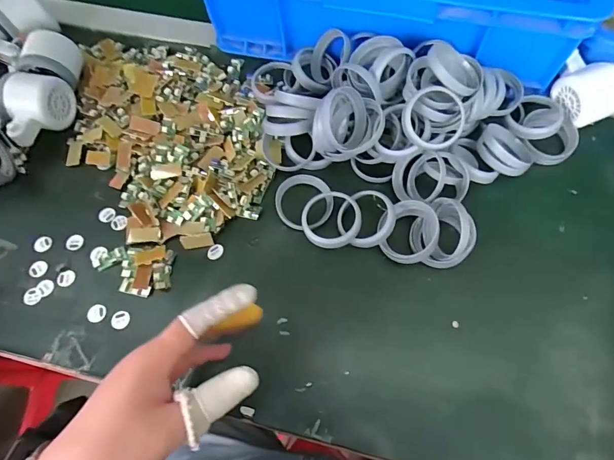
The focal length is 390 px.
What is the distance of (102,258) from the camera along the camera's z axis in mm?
413

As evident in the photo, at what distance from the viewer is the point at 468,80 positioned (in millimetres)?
392

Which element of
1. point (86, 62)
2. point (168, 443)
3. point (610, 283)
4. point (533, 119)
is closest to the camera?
point (168, 443)

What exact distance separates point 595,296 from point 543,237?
0.071 meters

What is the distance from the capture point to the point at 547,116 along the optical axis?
0.428 m

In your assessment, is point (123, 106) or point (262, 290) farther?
point (123, 106)

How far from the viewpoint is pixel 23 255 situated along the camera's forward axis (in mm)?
426

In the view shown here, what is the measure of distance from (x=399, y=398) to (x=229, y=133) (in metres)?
0.335

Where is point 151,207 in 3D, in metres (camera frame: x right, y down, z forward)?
(-0.163, -0.023, 0.422)

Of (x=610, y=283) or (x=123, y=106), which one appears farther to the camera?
(x=123, y=106)

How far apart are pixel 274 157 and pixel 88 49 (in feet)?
1.124

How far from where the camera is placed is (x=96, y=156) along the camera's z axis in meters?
0.480

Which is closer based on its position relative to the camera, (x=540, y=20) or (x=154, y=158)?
(x=540, y=20)

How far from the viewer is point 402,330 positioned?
0.360 m

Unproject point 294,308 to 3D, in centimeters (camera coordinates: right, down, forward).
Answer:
(-1.1, 7.6, 37.9)

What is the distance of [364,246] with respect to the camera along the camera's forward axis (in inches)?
15.34

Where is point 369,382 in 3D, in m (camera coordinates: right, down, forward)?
(0.055, 0.133, 0.341)

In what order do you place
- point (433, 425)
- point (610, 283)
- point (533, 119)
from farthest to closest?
1. point (533, 119)
2. point (610, 283)
3. point (433, 425)

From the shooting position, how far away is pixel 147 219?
42.6 centimetres

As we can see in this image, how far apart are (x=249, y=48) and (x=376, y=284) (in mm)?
348

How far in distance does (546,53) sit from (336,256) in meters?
0.312

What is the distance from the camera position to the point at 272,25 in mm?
468
